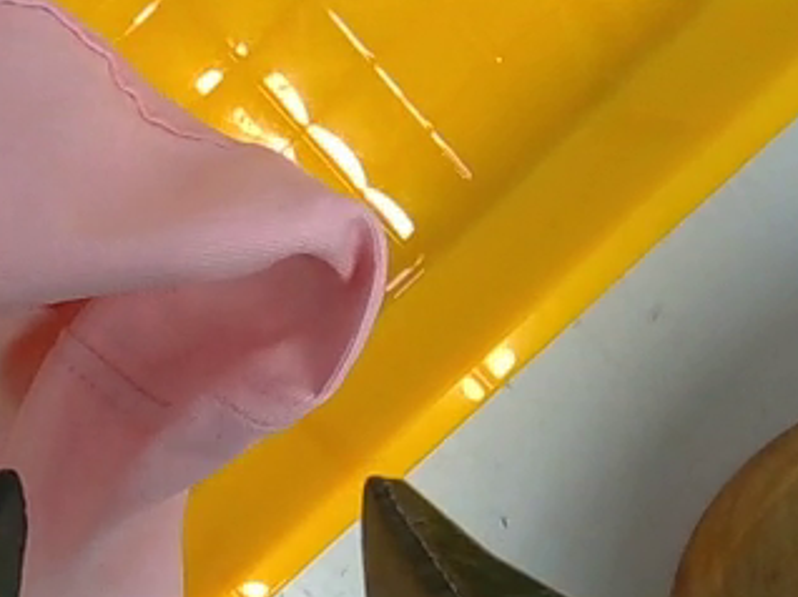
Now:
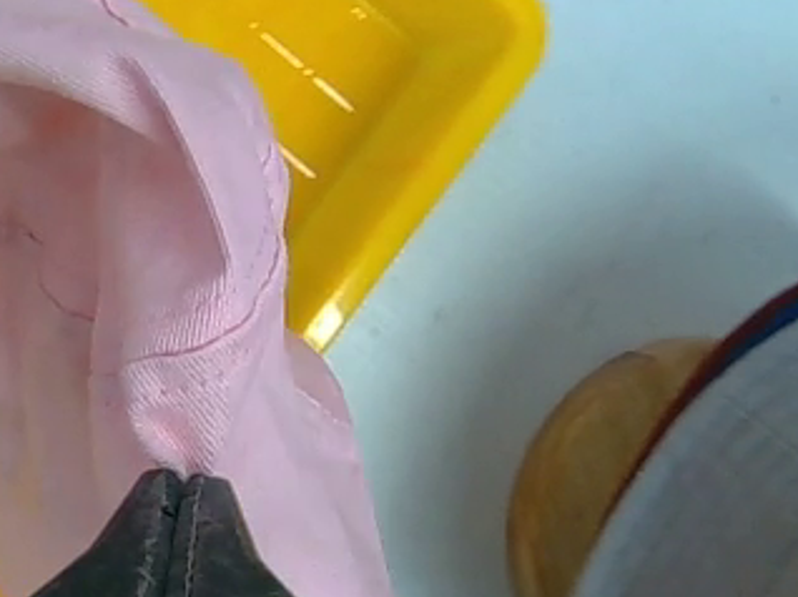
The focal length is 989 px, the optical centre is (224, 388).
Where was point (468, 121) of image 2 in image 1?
[790, 77]
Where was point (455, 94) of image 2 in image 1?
[771, 39]
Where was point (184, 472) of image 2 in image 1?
moved
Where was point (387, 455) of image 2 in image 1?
[559, 466]
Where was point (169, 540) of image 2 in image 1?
on the gripper
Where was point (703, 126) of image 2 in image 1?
out of view
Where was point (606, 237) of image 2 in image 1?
out of view
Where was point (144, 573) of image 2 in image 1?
on the gripper
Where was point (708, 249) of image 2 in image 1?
out of view
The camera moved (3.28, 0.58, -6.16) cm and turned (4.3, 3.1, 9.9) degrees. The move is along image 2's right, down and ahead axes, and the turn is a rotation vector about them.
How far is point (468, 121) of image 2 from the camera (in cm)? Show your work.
In image 1: (790, 77)
Lens distortion: too large to triangulate
Depth by eye: about 30.6 cm
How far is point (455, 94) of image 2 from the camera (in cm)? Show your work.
In image 1: (771, 39)
Lens distortion: small
With the camera's turn undone = (771, 39) rotated by (-4.3, -3.1, -9.9) degrees = (633, 49)
Shift in x = 633 - 455 = 178 px
Pixels from centre = 633 - 224 = 409 px
Depth = (focal length * move right - pixels from centre * move ahead) / shift = (989 * 3.28 - 409 * (-6.16)) / 178 = (3243.92 - (-2519.44)) / 178 = 5763.36 / 178 = 32.4 cm
